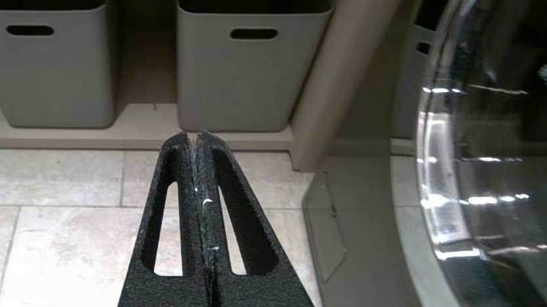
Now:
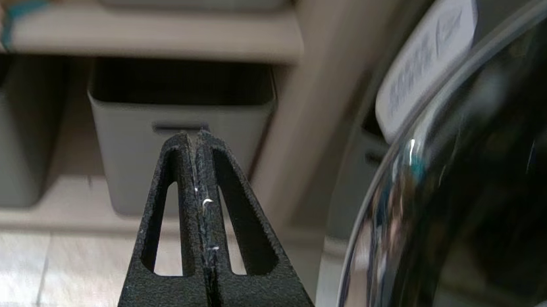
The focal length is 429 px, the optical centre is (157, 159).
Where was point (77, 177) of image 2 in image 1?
[142, 102]
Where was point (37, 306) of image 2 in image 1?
[120, 206]
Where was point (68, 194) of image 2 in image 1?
[137, 117]
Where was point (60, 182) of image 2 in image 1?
[129, 106]
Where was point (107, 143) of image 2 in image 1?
[187, 53]
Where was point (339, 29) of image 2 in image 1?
out of view
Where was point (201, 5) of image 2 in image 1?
out of view
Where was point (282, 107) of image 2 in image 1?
[341, 9]
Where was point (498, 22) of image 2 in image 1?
out of view
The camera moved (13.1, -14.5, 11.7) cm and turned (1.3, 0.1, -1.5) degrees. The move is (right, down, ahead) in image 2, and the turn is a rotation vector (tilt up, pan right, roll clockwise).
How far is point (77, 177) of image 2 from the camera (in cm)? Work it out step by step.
Match in image 1: (142, 102)
Lens distortion: small
With the camera's turn undone = (142, 102) rotated by (-1.3, -0.1, 1.5) degrees = (143, 111)
Parallax in x = 143 − 77 = 66 px
Pixels from centre = 143 − 157 = -14 px
Depth = (focal length × move right − pixels from centre × move ahead) / parallax = (429 × 13.1 − (-14) × 11.7) / 66 = (5619.9 − (-163.8)) / 66 = 5783.7 / 66 = 87.6 cm
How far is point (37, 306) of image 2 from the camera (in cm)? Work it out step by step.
Match in image 1: (120, 206)
Lens distortion: small
With the camera's turn undone = (120, 206) rotated by (-1.3, -0.1, 1.5) degrees = (118, 215)
Parallax in y = 215 − 306 = -91 px
Pixels from centre = 215 − 159 = 56 px
Depth = (focal length × move down − pixels from centre × move ahead) / parallax = (429 × (-14.5) − 56 × 11.7) / (-91) = (-6220.5 − 655.2) / (-91) = -6875.7 / (-91) = 75.6 cm
